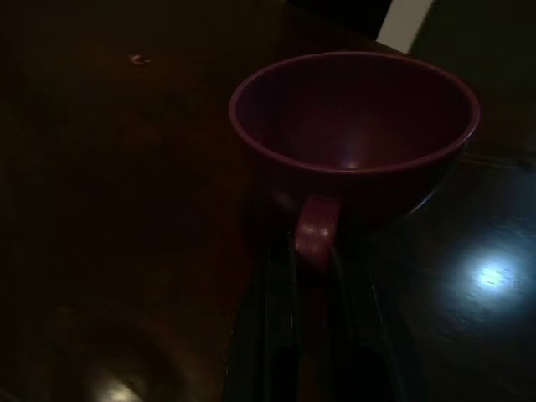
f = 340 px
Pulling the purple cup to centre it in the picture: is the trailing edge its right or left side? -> right
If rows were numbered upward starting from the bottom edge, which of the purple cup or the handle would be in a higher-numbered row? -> the purple cup
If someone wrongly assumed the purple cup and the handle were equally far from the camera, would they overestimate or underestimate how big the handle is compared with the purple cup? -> overestimate
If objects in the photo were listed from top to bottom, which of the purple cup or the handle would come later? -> the handle
